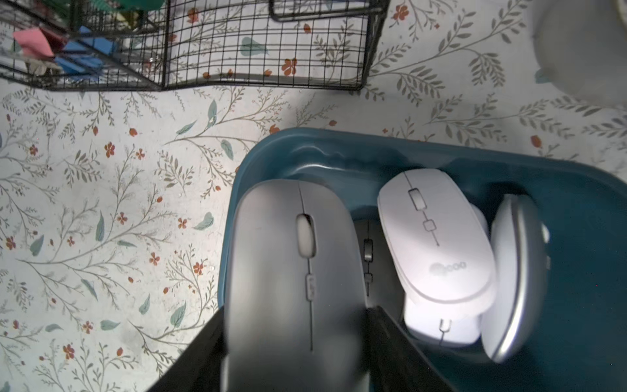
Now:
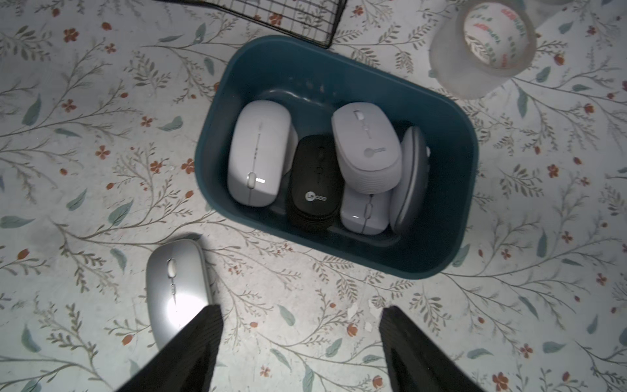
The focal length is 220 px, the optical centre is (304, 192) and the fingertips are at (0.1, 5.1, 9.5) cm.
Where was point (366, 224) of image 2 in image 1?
[444, 338]
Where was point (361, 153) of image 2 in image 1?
[426, 270]
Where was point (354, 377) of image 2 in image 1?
out of view
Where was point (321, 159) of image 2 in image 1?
[369, 260]
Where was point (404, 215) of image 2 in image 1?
[507, 346]
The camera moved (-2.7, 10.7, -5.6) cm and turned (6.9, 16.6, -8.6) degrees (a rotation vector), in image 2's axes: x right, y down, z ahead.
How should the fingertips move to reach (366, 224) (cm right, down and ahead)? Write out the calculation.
Match in image 1: (444, 338)
Lens distortion: small
Corrected for the turn = (444, 338) rotated by (-6.9, -16.6, 8.6) degrees = (352, 373)
Parallax in y = 373 - 224 = 149 px
Pixels from centre = 373 - 192 = 181 px
Depth = (focal length * move down - pixels from centre * move ahead) / parallax = (220 * 10.7 - 181 * (-5.6)) / 149 = (2354 - (-1013.6)) / 149 = 3367.6 / 149 = 22.6 cm
Right of the camera ≈ 6.4 cm
Down from the camera ≈ 3.1 cm
Offset = (right, down, depth) - fingertips = (6.4, 3.1, 22.6) - (0.1, 5.1, 9.5) = (6.3, -2.0, 13.1) cm
Between the fingers? no
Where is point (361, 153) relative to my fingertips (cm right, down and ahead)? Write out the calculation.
Match in image 1: (426, 270)
Lens distortion: small
Corrected for the turn = (426, 270) rotated by (-6.9, -16.6, 8.6) degrees = (343, 304)
Parallax in y = 304 - 153 = 151 px
Pixels from centre = 304 - 192 = 112 px
Depth = (focal length * move down - pixels from centre * move ahead) / parallax = (220 * 10.7 - 112 * (-5.6)) / 151 = (2354 - (-627.2)) / 151 = 2981.2 / 151 = 19.7 cm
Right of the camera ≈ 5.1 cm
Down from the camera ≈ -3.3 cm
Offset = (right, down, depth) - fingertips = (5.1, -3.3, 19.7) - (0.1, 5.1, 9.5) = (5.0, -8.4, 10.2) cm
Between the fingers? no
